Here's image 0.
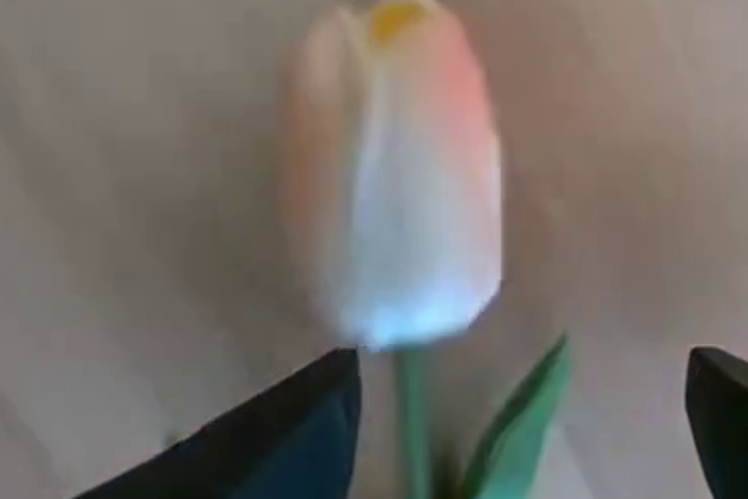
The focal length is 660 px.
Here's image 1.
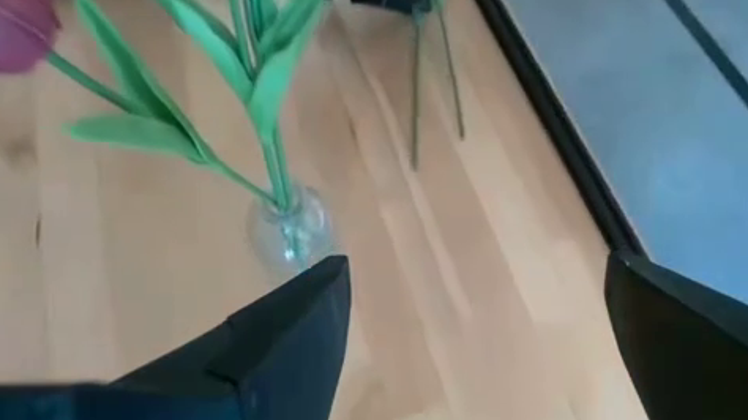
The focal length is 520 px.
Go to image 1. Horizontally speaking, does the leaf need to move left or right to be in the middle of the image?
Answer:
right
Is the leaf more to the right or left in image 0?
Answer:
right
